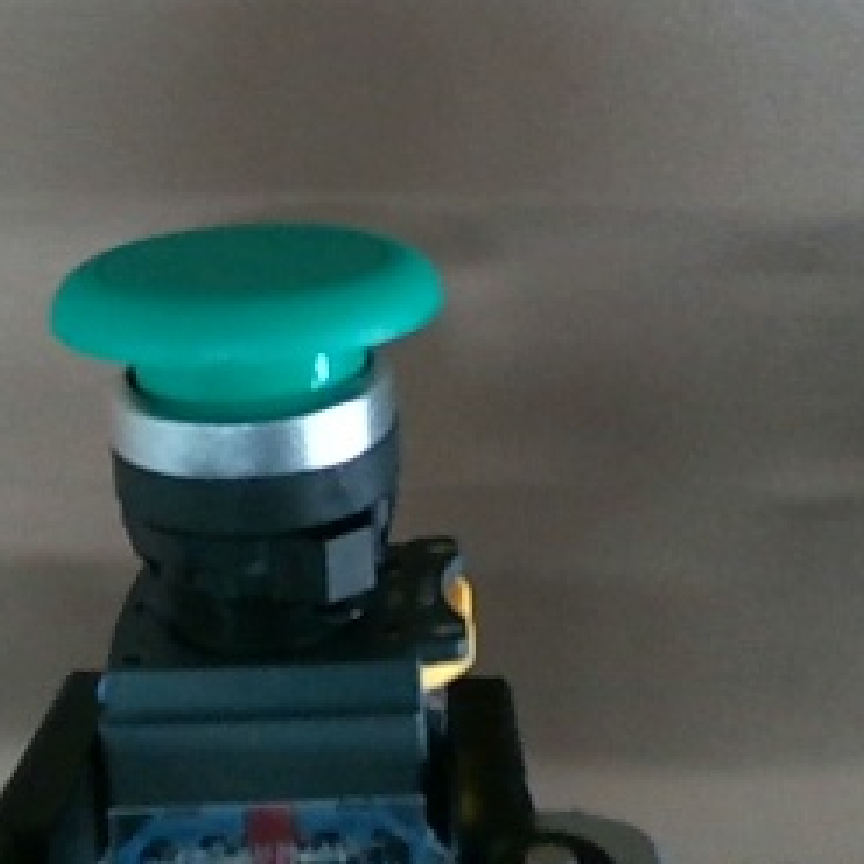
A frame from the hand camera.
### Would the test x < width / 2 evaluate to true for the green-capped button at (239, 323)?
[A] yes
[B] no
A

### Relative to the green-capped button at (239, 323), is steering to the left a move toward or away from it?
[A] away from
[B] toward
B

